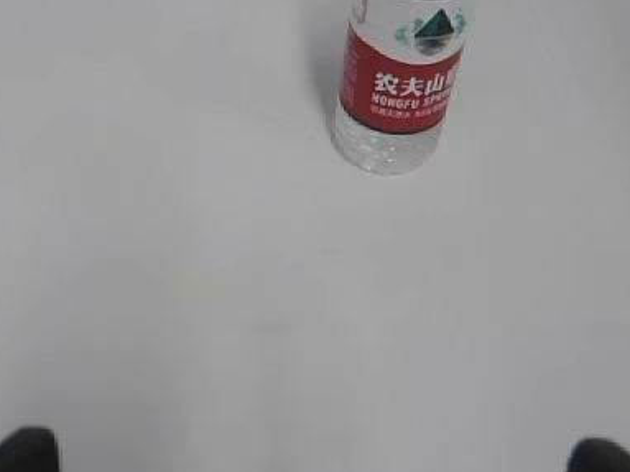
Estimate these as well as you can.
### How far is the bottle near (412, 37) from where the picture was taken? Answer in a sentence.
It's roughly 0.402 m from the lens.

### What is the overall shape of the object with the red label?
Roughly cylindrical

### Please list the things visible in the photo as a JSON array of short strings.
["clear bottle with a red label", "pale grey surface", "two dark gripper fingertips"]

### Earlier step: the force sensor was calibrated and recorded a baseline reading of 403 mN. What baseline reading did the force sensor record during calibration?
The force sensor recorded a baseline reading of 403 mN.

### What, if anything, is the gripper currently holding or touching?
Nothing visible

